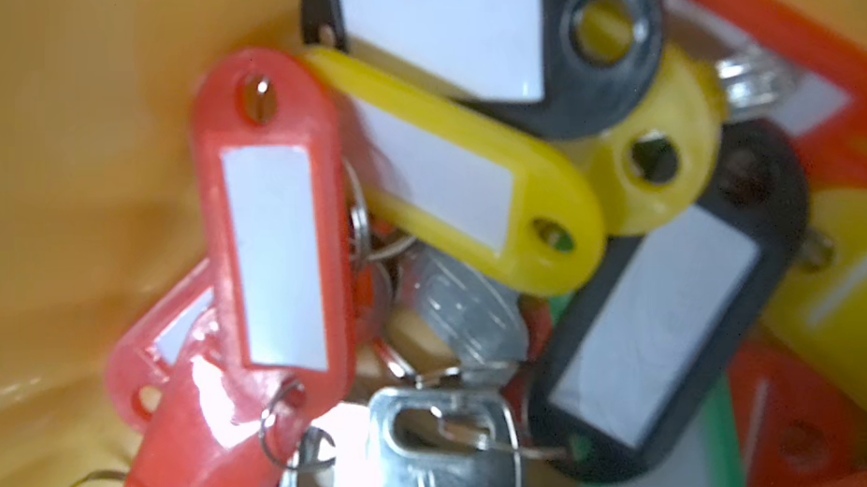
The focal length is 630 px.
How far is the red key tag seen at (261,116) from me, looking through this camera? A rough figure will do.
8 cm from the camera.
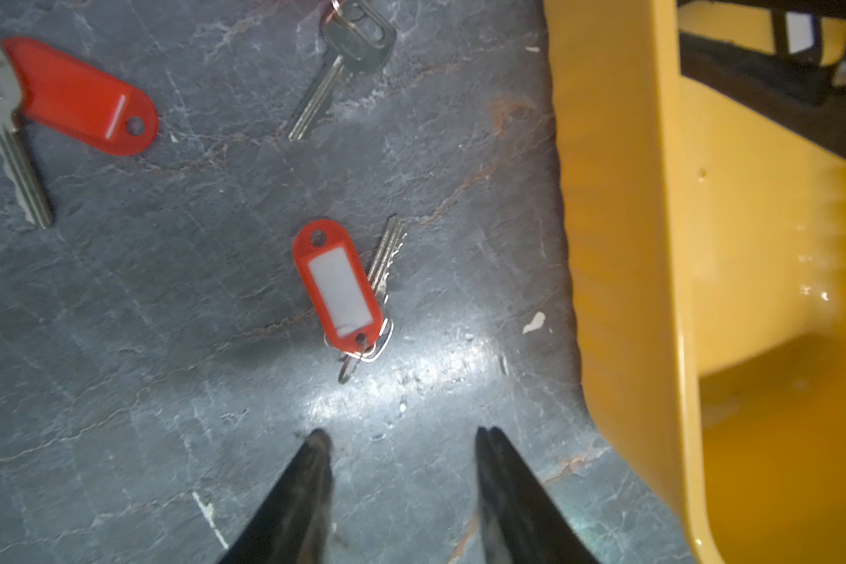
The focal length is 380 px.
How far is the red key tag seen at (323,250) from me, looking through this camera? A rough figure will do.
14 cm from the camera.
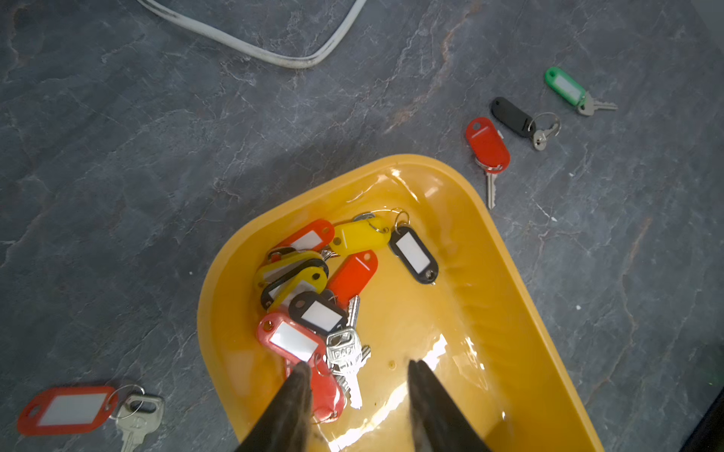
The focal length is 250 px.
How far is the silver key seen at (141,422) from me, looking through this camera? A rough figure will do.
16 cm from the camera.
